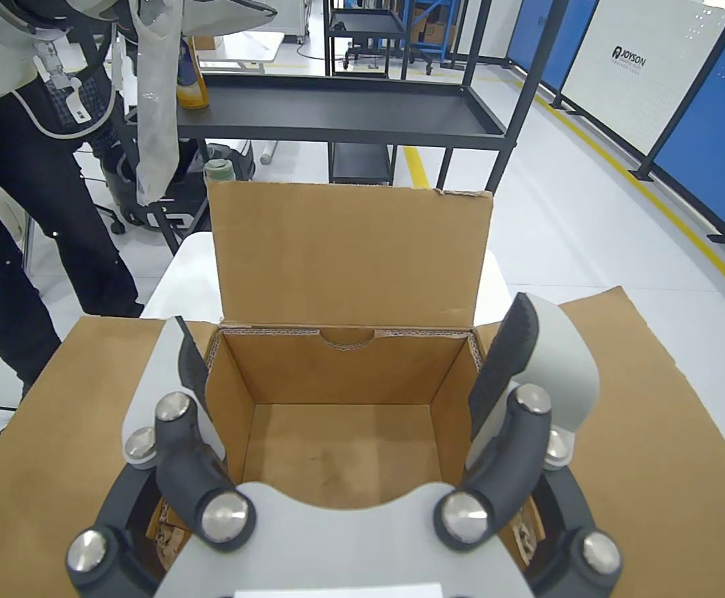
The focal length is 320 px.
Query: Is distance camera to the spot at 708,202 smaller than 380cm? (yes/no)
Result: yes
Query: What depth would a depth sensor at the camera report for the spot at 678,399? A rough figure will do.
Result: It's 20cm away.
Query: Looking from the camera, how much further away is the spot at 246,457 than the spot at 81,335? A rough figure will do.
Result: Roughly 10cm farther from the camera.
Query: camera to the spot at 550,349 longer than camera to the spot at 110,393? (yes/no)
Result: no
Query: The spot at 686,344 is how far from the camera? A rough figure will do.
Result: Somewhere near 126cm.
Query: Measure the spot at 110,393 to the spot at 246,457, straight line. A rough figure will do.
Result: Around 17cm.
